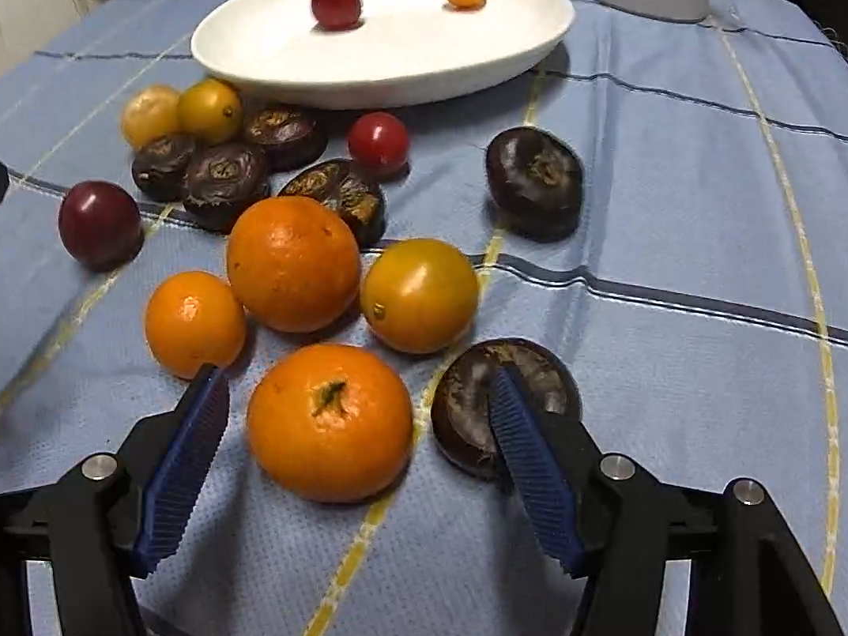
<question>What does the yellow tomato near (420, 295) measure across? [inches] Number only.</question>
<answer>1.4</answer>
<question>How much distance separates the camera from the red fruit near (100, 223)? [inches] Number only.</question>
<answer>7.6</answer>
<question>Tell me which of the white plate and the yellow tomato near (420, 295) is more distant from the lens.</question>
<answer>white plate</answer>
